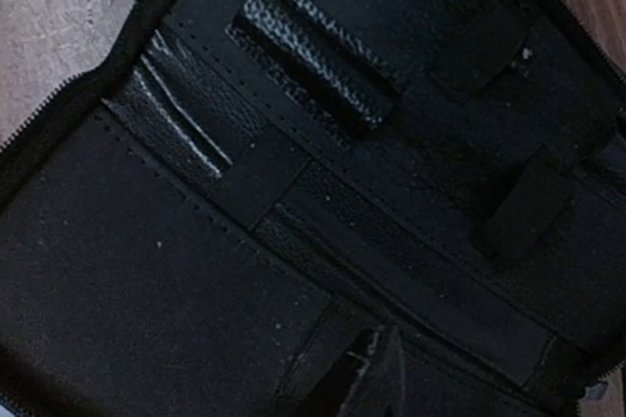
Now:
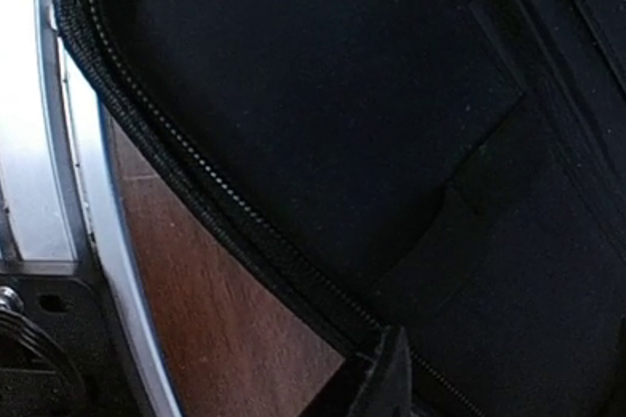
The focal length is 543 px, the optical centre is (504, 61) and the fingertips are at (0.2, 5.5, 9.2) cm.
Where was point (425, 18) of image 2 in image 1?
[215, 259]
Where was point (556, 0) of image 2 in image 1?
[343, 198]
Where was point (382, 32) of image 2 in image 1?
[179, 284]
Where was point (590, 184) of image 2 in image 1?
[434, 349]
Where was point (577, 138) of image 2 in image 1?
[404, 315]
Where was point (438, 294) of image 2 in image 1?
out of view
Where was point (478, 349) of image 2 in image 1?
out of view
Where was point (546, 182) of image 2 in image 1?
[381, 365]
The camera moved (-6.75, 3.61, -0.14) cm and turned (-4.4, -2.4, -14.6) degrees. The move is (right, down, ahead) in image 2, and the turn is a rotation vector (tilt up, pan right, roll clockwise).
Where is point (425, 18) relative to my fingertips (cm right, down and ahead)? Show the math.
Same point in image 1: (215, 259)
Lens distortion: too large to triangulate
Depth ~ 14.4 cm
Right of the camera = (x - centre x) * depth / focal length = (425 - 504) * 14.4 / 543 = -2.1 cm
Down from the camera = (y - centre y) * depth / focal length = (18 - 61) * 14.4 / 543 = -1.1 cm
From the fingertips = (right, down, depth) - fingertips = (-2.1, -1.1, 14.4) - (0.2, 5.5, 9.2) = (-2.3, -6.6, 5.2) cm
Is that point where the fingertips would close? no
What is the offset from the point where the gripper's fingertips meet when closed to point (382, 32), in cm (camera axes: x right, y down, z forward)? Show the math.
Same point in image 1: (179, 284)
Lens distortion: too large to triangulate
Depth ~ 13.7 cm
Right of the camera = (x - centre x) * depth / focal length = (382 - 504) * 13.7 / 543 = -3.1 cm
Down from the camera = (y - centre y) * depth / focal length = (32 - 61) * 13.7 / 543 = -0.7 cm
From the fingertips = (right, down, depth) - fingertips = (-3.1, -0.7, 13.7) - (0.2, 5.5, 9.2) = (-3.3, -6.2, 4.5) cm
Is that point where the fingertips would close? no
